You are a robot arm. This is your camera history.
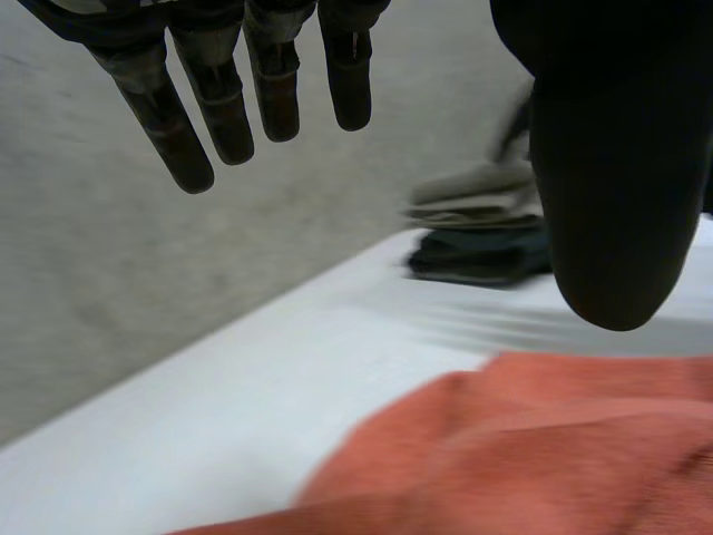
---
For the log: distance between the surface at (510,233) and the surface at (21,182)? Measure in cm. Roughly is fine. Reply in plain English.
Somewhere around 60 cm.

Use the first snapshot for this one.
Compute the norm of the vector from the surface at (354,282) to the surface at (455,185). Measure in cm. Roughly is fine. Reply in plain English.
Best guess: 24 cm.

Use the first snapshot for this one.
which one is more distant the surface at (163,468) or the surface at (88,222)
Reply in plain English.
My answer is the surface at (88,222).

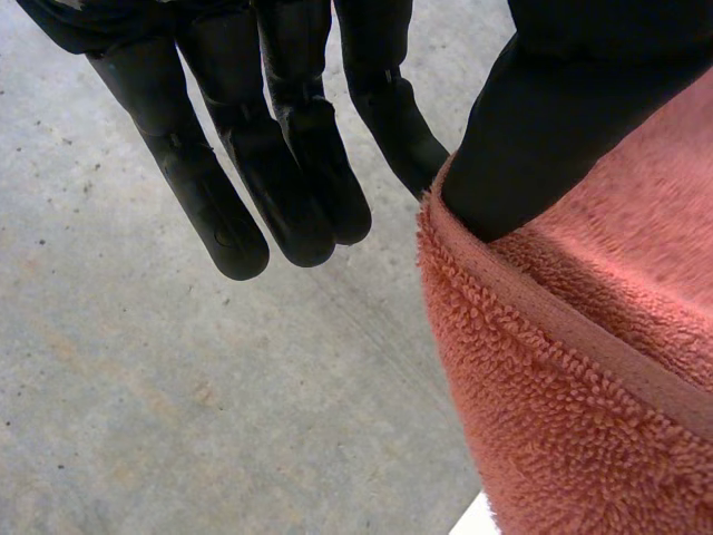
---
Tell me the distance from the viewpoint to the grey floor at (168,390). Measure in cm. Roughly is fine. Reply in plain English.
The depth is 64 cm.

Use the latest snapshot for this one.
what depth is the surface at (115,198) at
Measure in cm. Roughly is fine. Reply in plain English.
The surface at (115,198) sits about 69 cm away.

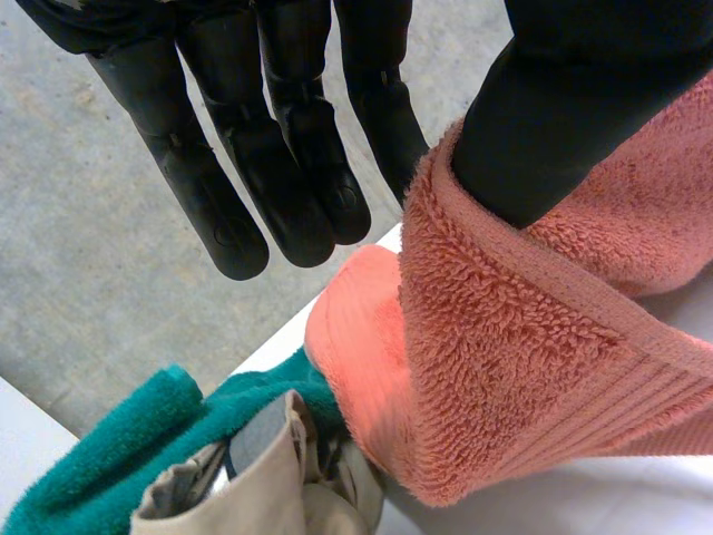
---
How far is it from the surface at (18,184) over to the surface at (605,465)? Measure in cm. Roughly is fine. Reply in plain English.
Looks like 68 cm.

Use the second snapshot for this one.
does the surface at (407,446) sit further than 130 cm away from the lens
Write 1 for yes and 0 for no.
0

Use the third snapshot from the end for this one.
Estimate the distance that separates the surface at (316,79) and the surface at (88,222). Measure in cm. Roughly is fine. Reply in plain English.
Approximately 47 cm.

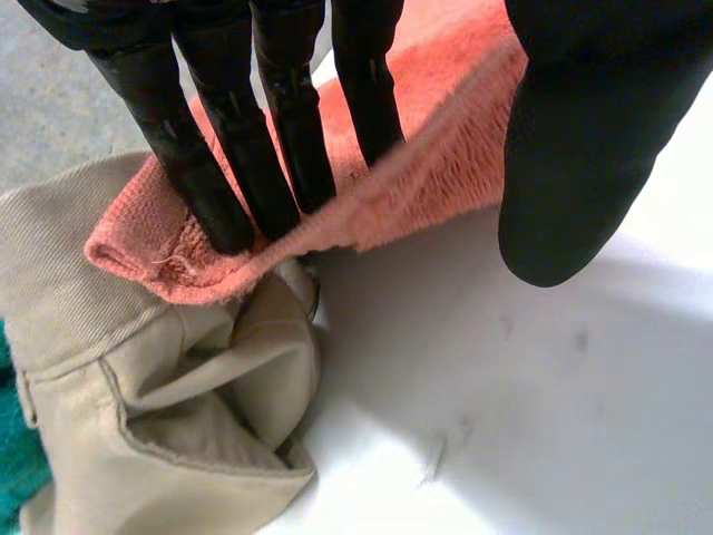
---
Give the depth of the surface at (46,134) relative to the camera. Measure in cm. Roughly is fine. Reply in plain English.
About 53 cm from the camera.

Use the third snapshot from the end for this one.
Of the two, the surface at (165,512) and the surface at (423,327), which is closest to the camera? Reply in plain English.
The surface at (165,512), I think.

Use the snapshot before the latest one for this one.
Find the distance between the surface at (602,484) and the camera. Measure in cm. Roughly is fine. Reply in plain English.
The camera is 19 cm from the surface at (602,484).

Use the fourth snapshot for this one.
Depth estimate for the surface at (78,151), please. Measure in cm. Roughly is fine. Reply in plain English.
Roughly 55 cm from the viewpoint.

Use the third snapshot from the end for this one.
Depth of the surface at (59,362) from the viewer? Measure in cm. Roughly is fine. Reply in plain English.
Looks like 62 cm.

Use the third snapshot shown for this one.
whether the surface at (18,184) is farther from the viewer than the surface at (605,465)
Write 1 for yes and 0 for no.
1

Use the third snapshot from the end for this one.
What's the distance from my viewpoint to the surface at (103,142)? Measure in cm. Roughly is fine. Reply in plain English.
70 cm or so.

